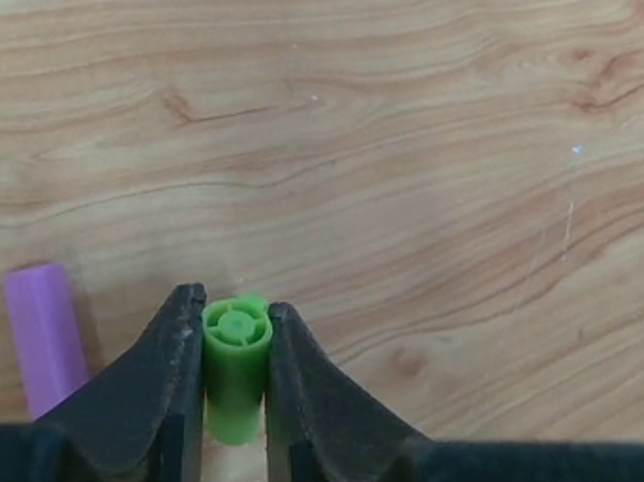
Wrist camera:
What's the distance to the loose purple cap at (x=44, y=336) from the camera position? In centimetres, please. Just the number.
13.7
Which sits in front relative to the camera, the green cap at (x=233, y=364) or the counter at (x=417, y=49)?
green cap
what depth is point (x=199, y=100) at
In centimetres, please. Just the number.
16.4
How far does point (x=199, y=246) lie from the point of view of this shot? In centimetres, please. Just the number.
16.1
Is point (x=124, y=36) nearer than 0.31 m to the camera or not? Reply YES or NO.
YES
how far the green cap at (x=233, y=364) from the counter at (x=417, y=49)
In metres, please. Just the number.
0.108
